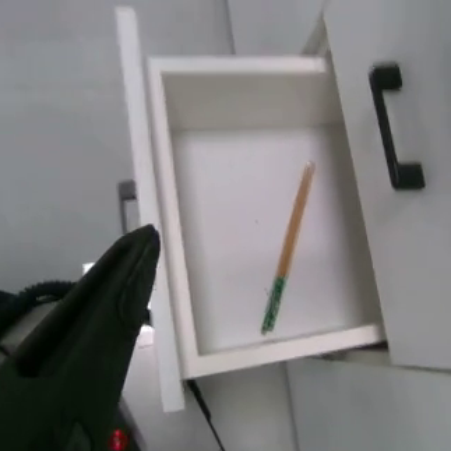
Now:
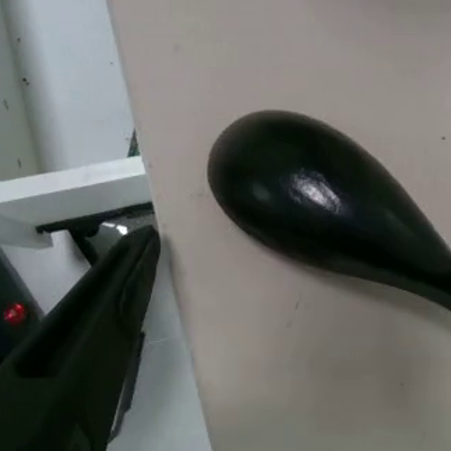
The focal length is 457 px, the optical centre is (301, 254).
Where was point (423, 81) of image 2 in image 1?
out of view
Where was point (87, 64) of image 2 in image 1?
[247, 227]
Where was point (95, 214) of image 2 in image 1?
hidden
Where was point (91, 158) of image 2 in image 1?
[244, 312]
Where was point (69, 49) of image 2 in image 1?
[232, 212]
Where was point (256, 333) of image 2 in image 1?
out of view
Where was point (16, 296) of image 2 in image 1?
[121, 425]
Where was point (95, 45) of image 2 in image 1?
[256, 211]
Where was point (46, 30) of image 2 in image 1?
[212, 193]
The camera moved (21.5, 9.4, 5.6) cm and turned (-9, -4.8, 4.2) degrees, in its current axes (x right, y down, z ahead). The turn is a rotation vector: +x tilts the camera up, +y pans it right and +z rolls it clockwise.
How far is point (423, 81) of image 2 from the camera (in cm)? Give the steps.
Match in image 1: out of view, so can't triangulate
Depth by eye ≈ 14.4 cm
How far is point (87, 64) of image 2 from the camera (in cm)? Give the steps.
Match in image 1: (247, 227)
Lens distortion: small
Without the rotation = (247, 227) rotated by (9, 4.8, -4.2) degrees = (280, 157)
Parallax in x = 280 − 87 = 193 px
Pixels from centre = 280 − 301 = -21 px
Depth = (focal length × move right − pixels from centre × move ahead) / parallax = (457 × 21.5 − (-21) × 5.6) / 193 = (9825.5 − (-117.6)) / 193 = 9943.1 / 193 = 51.5 cm
